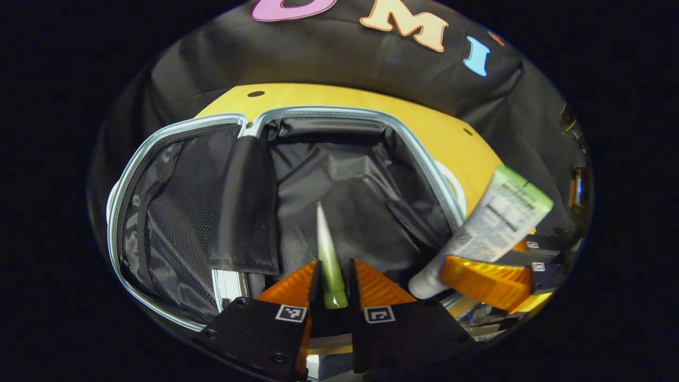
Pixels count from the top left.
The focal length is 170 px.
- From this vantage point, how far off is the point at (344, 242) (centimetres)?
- ~17.9 centimetres
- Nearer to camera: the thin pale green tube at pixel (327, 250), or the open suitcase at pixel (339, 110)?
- the thin pale green tube
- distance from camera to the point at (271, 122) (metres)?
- ~0.207 metres
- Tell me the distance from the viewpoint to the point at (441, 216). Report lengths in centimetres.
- ~17.0 centimetres
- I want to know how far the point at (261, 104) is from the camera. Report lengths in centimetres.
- ~34.4 centimetres
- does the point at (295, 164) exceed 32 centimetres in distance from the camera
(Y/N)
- N
